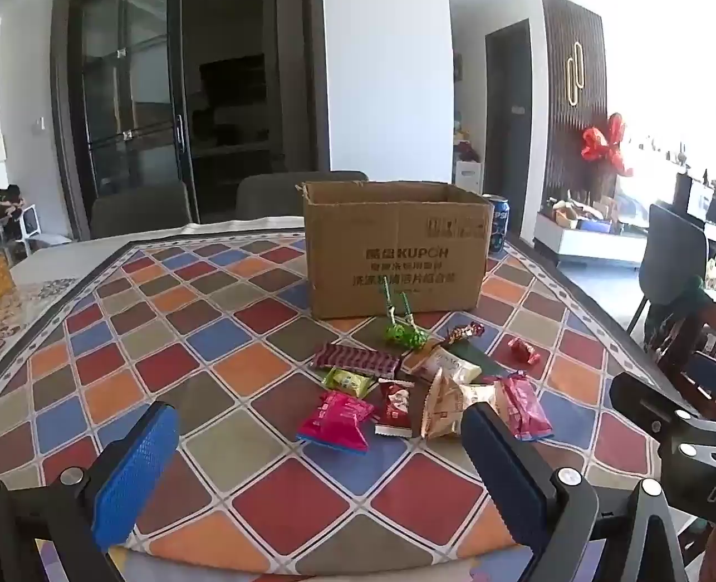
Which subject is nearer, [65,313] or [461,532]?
[461,532]

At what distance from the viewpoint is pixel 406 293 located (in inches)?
16.92

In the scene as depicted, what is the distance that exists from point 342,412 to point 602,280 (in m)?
2.851

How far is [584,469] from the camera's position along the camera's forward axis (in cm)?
22.1

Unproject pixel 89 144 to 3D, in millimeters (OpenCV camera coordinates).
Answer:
(-1492, -874, 1376)

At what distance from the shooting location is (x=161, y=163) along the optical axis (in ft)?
4.984

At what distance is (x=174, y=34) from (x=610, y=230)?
3.133 m

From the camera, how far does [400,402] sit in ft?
0.946

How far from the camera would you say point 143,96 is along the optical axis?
1.328 meters

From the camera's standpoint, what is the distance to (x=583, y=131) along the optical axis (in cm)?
211.3

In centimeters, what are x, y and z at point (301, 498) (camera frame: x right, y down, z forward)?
(-3.9, 15.4, 21.9)

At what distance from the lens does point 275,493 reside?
0.724 feet

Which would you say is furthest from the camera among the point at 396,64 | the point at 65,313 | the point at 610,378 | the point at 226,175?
the point at 226,175

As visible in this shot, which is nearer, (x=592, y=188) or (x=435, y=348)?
(x=435, y=348)

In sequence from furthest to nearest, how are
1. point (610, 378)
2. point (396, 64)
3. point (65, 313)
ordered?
point (396, 64) > point (65, 313) > point (610, 378)

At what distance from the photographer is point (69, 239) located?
1.487 m

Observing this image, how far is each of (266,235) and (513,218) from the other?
9.872 feet

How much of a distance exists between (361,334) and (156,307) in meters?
0.315

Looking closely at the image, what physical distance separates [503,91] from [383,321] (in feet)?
11.922

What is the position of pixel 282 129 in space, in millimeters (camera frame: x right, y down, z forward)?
(-374, -849, 1619)

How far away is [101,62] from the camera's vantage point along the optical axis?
3.800ft

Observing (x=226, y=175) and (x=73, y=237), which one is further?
(x=226, y=175)

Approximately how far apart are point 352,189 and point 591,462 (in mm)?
461
